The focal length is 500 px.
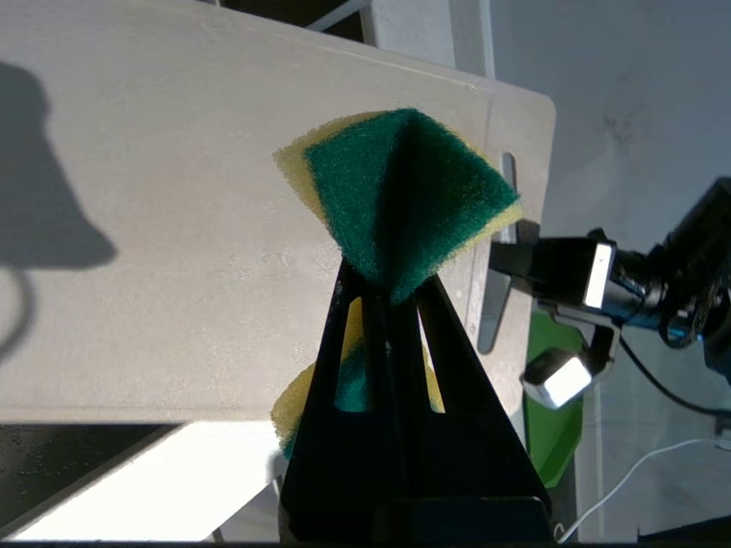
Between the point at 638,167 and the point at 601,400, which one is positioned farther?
the point at 601,400

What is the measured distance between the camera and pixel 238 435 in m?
0.415

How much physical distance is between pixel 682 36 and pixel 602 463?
94.9 cm

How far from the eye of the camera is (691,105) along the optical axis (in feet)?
1.754

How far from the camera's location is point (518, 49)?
0.607m

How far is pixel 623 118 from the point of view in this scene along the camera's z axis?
0.574 meters

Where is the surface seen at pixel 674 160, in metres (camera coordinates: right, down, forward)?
(0.341, -0.126, 0.561)

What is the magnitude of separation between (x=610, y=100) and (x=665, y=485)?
886 millimetres

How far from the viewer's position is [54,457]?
0.339 meters

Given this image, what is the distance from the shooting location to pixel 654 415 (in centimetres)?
104.7

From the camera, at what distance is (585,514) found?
1.172 metres

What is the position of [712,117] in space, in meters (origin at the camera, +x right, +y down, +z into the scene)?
(0.360, -0.163, 0.529)

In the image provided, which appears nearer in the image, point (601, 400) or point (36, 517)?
point (36, 517)

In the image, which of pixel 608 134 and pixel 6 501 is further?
pixel 608 134

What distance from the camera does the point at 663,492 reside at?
3.517ft

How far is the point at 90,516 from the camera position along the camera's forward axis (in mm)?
309

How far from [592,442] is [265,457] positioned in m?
0.951

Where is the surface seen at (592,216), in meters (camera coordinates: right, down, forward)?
(0.282, -0.072, 0.631)

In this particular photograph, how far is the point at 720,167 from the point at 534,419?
20.60 inches

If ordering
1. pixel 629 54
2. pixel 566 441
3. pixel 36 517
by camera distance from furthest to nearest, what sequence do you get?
pixel 566 441
pixel 629 54
pixel 36 517

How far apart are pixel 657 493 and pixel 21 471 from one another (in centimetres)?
119.7

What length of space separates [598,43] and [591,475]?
980mm

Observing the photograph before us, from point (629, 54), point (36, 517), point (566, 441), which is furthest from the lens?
point (566, 441)
